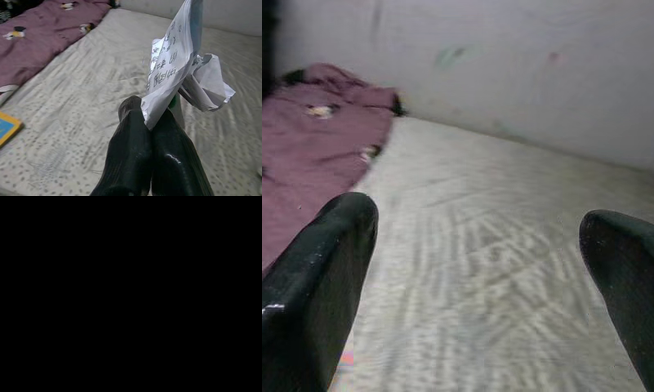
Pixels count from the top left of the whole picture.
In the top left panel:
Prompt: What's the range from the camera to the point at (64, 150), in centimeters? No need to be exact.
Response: The distance between the lens and the point at (64, 150) is 42 centimeters.

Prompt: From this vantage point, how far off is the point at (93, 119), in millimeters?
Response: The camera sees the point at (93, 119) at a depth of 499 millimeters.

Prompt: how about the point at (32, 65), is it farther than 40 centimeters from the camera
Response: Yes.

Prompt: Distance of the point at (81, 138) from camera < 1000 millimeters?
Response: Yes.

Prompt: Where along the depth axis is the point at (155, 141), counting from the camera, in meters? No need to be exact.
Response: The distance between the lens and the point at (155, 141) is 0.06 meters.

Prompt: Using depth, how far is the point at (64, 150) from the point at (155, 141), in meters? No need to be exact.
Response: The point at (155, 141) lies at a distance from the point at (64, 150) of about 0.42 meters.

